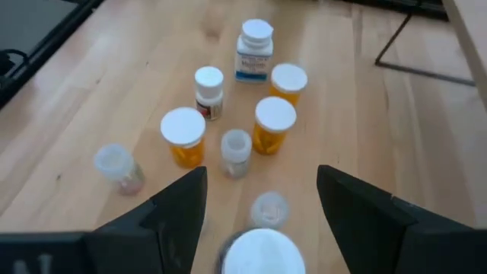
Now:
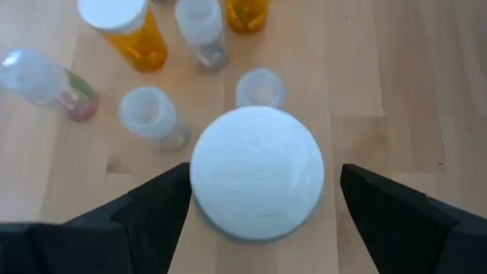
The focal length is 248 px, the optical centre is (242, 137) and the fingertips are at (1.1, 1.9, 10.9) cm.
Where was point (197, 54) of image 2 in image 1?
[227, 166]
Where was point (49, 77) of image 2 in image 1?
[124, 166]
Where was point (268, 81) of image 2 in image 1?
[276, 201]
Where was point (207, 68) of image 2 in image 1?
[231, 175]
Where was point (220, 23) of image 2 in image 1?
[249, 152]
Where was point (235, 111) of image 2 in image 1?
[251, 231]
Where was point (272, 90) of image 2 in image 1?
[276, 204]
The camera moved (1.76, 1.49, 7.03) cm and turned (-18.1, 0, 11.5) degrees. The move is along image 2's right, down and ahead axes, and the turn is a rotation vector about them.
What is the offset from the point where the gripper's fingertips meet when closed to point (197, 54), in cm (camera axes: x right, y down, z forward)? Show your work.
In image 1: (227, 166)
Lens distortion: small
With the camera's turn undone = (227, 166) rotated by (18.1, 0, -11.5) degrees = (225, 90)
Disparity in y = 90 - 54 = 36 px
Pixels from centre = 90 - 137 = -47 px
Depth = (focal length * move down - pixels from centre * move ahead) / disparity = (248 * 1.49 - (-47) * 7.03) / 36 = (369.52 - (-330.41)) / 36 = 699.93 / 36 = 19.4 cm
Right of the camera = (x - centre x) * depth / focal length = (197 - 242) * 19.4 / 248 = -3.5 cm
Down from the camera = (y - centre y) * depth / focal length = (54 - 137) * 19.4 / 248 = -6.5 cm
Offset = (right, down, depth) - fingertips = (-3.5, -6.5, 19.4) - (1.1, 1.9, 10.9) = (-4.6, -8.4, 8.5) cm
Is that point where the fingertips would close? no
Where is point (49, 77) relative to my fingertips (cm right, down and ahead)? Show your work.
In image 1: (124, 166)
Lens distortion: small
With the camera's turn undone = (124, 166) rotated by (18.1, 0, -11.5) degrees = (124, 111)
Disparity in x = 124 - 49 = 75 px
Pixels from centre = 124 - 242 = -118 px
Depth = (focal length * move right - pixels from centre * move ahead) / disparity = (248 * 1.76 - (-118) * 7.03) / 75 = (436.48 - (-829.54)) / 75 = 1266.02 / 75 = 16.9 cm
Right of the camera ~ -13.3 cm
Down from the camera ~ -4.2 cm
Offset = (right, down, depth) - fingertips = (-13.3, -4.2, 16.9) - (1.1, 1.9, 10.9) = (-14.4, -6.1, 6.0) cm
Is that point where the fingertips would close? no
